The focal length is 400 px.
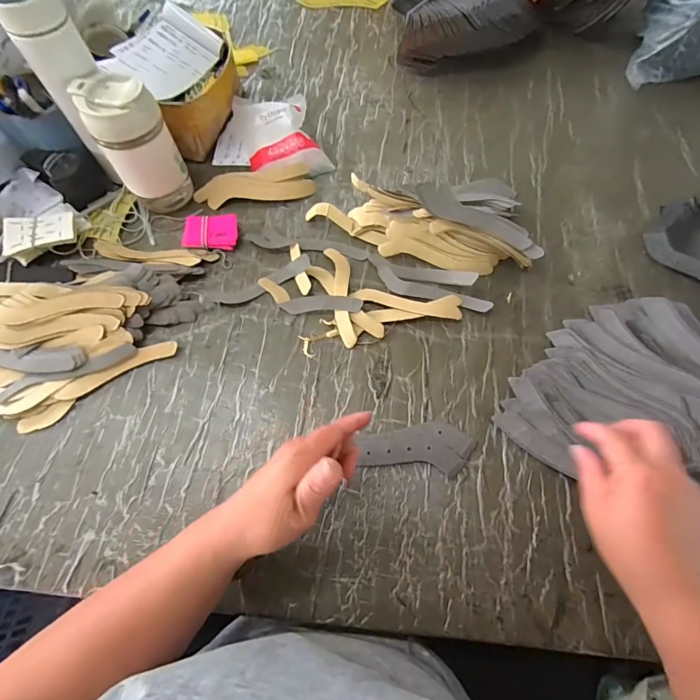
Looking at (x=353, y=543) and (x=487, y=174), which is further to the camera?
(x=487, y=174)

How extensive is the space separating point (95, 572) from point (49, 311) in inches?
11.25

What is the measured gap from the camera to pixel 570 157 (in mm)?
598

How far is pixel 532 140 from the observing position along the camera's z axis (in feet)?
2.032

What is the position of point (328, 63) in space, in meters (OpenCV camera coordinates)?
(-0.037, -0.520, 0.715)

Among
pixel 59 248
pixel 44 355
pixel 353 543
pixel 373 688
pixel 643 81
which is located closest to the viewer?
pixel 373 688

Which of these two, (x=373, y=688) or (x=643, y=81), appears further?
(x=643, y=81)

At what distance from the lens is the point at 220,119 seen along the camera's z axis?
2.027ft

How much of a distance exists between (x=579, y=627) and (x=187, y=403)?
0.440m

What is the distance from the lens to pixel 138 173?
0.509 meters

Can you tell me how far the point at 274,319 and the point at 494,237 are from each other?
29.4cm

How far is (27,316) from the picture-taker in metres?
0.474

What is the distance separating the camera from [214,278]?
0.533 m

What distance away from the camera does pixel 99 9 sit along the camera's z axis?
2.148 ft

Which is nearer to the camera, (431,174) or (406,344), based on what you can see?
(406,344)

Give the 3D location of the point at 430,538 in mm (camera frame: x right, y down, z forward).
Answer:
(78, 181, 390)

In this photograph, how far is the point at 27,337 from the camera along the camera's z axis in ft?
1.567

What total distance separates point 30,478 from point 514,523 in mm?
493

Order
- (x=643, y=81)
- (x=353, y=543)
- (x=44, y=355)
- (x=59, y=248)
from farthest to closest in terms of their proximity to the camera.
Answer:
(x=643, y=81)
(x=59, y=248)
(x=44, y=355)
(x=353, y=543)

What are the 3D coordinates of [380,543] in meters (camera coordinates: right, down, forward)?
(0.031, 0.186, 0.389)

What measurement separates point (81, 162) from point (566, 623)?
30.25 inches

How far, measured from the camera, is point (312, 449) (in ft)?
1.030

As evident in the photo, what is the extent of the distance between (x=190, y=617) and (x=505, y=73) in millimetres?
893
